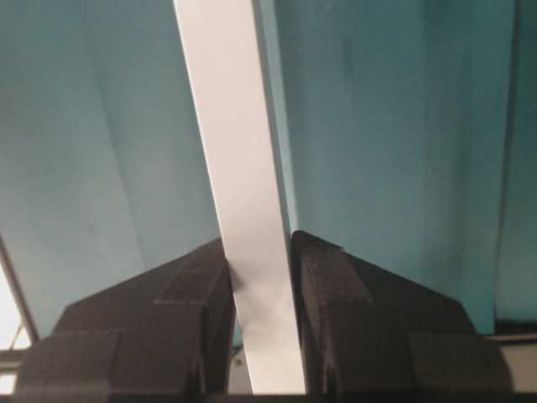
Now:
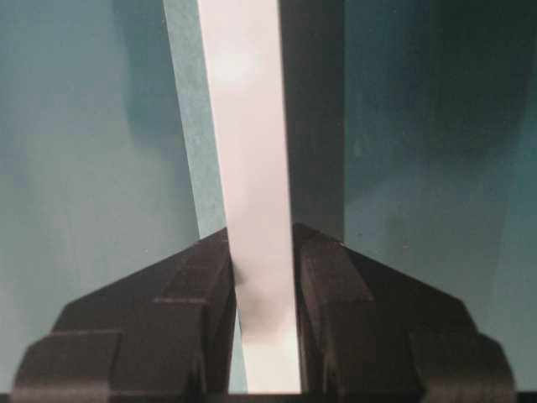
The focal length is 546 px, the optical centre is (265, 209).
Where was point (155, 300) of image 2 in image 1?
on the gripper
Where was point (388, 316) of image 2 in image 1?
on the gripper
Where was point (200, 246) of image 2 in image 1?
on the gripper
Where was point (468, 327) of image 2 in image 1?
on the gripper
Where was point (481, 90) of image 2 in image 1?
out of view
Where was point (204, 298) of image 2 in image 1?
on the gripper
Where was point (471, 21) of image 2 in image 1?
out of view
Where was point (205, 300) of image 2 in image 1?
on the gripper
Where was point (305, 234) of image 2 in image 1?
on the gripper
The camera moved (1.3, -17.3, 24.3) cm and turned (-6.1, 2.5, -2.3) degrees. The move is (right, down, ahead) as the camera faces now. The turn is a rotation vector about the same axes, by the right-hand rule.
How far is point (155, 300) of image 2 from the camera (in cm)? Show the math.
Match in image 1: it moves with the camera, so can't triangulate
Depth by eye ≈ 9.2 cm
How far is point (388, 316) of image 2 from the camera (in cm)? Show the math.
Match in image 1: it moves with the camera, so can't triangulate
Depth by eye ≈ 8.4 cm
